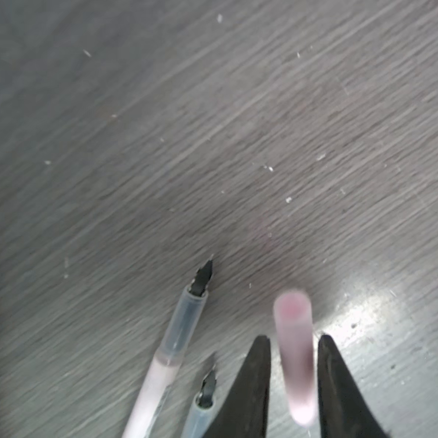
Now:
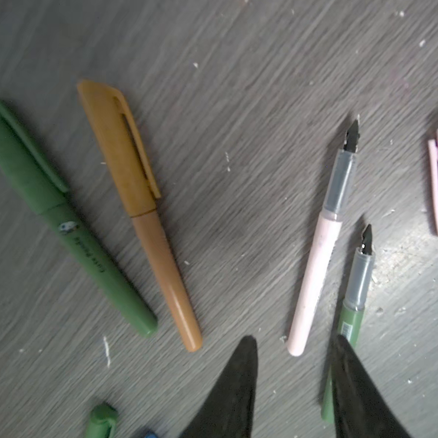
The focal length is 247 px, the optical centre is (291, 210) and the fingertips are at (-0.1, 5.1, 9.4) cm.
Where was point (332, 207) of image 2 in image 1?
[168, 349]
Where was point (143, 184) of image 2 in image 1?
out of view
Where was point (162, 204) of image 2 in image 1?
out of view
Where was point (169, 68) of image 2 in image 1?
[16, 158]
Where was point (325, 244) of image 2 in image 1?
[153, 389]
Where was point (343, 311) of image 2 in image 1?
out of view
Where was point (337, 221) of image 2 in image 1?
[171, 366]
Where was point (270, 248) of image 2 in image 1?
[101, 372]
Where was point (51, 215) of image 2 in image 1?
out of view
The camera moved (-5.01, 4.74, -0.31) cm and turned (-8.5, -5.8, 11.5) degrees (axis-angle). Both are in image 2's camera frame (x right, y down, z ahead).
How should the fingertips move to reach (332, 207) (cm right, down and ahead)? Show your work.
Same point in image 1: (168, 349)
Lens distortion: small
With the camera's turn undone = (168, 349) rotated by (8.5, 5.8, -11.5) degrees = (228, 317)
Shift in y = 317 - 207 = 110 px
Pixels from centre = 317 - 210 = 107 px
Depth = (focal length * move down - pixels from centre * move ahead) / shift = (247 * 4.74 - 107 * (-0.31)) / 110 = (1170.78 - (-33.17)) / 110 = 1203.95 / 110 = 10.9 cm
Right of the camera = (x - centre x) * depth / focal length = (332 - 291) * 10.9 / 247 = 1.8 cm
Down from the camera = (y - centre y) * depth / focal length = (207 - 210) * 10.9 / 247 = -0.1 cm
Offset = (right, down, depth) - fingertips = (1.8, -0.1, 10.9) - (-0.1, 5.1, 9.4) = (1.9, -5.2, 1.5) cm
If I closed now, would that point be between the fingertips? no
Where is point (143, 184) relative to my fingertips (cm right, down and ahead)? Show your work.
Same point in image 1: out of view, so can't triangulate
Depth by eye: about 12.0 cm
Right of the camera = (x - centre x) * depth / focal length = (143 - 291) * 12.0 / 247 = -7.2 cm
Down from the camera = (y - centre y) * depth / focal length = (184 - 210) * 12.0 / 247 = -1.3 cm
Offset = (right, down, depth) - fingertips = (-7.2, -1.3, 12.0) - (-0.1, 5.1, 9.4) = (-7.1, -6.4, 2.6) cm
If I closed now, would that point be between the fingertips? no
